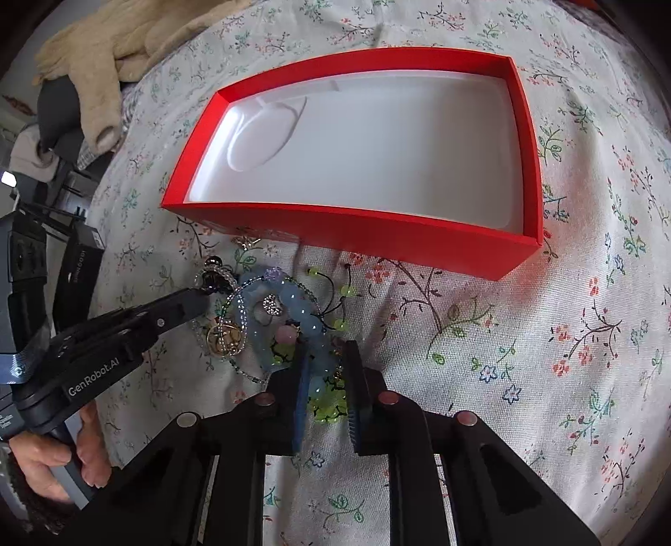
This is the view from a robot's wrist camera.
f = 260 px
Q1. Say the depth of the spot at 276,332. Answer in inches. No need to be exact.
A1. 6 inches.

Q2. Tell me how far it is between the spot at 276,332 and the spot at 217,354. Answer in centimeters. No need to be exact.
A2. 5 centimeters.

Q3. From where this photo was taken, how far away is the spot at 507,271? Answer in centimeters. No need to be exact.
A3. 8 centimeters.

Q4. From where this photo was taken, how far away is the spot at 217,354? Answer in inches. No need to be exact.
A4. 6 inches.

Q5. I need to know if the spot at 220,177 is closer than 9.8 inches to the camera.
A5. Yes.

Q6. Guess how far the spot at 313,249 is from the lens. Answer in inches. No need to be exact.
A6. 6 inches.

